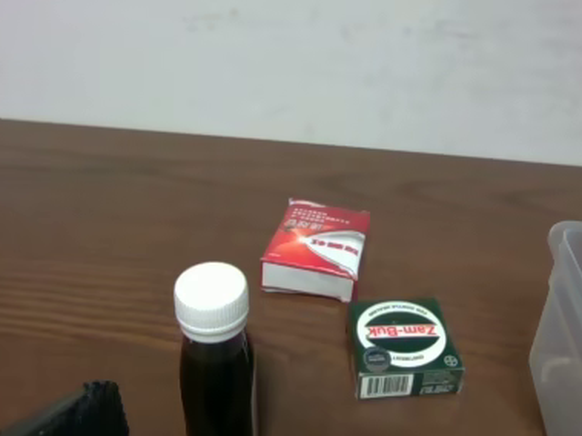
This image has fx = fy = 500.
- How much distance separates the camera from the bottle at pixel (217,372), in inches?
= 8.2
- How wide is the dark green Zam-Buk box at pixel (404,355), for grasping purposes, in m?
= 0.061
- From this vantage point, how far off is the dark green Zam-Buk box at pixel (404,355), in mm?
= 295
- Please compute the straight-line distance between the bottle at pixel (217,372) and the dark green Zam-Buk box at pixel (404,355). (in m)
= 0.125
